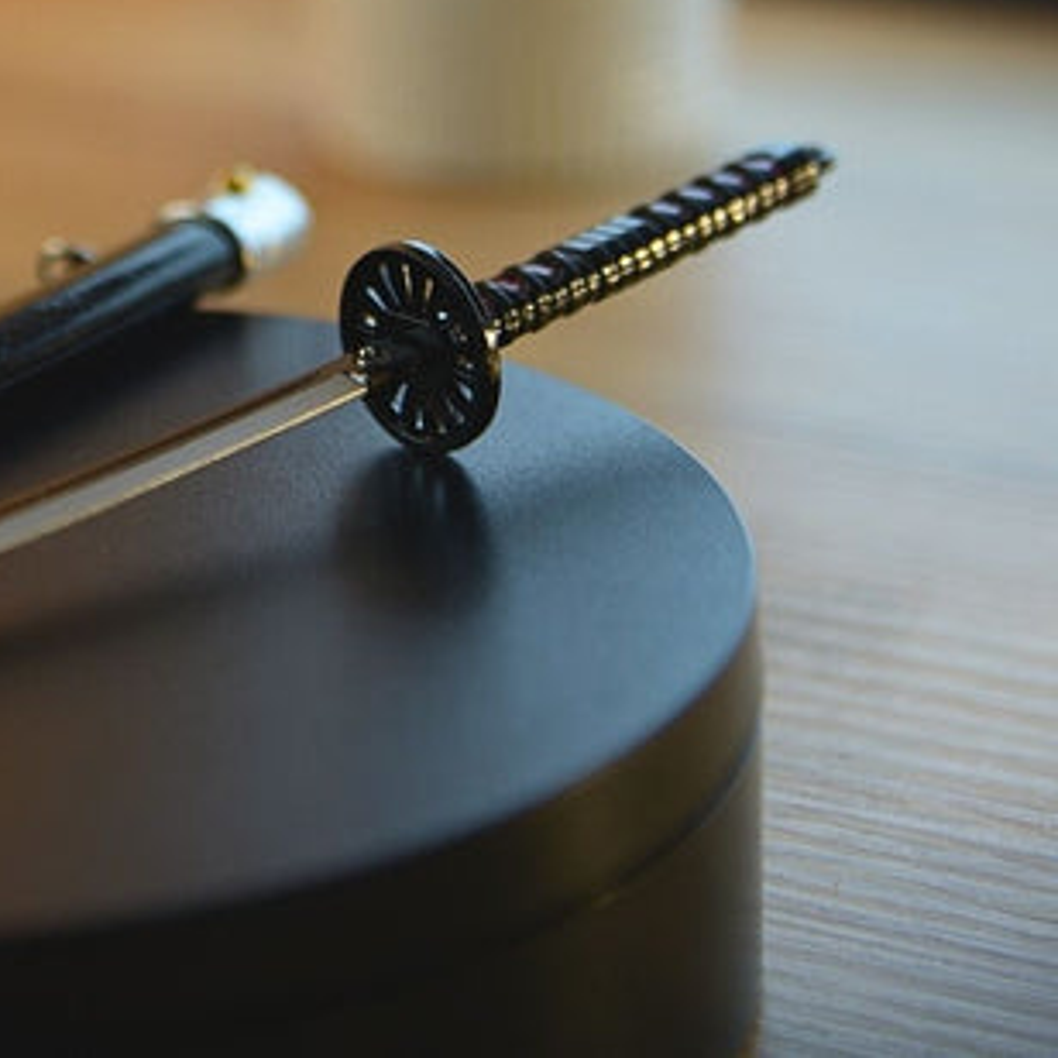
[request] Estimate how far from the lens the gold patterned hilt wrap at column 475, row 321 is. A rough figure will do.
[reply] Depth: 53 cm.
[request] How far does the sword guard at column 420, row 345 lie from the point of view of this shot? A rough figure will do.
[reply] The depth is 54 cm.
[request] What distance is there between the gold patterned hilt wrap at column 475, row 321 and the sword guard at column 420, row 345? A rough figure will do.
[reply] The distance is about 1 cm.
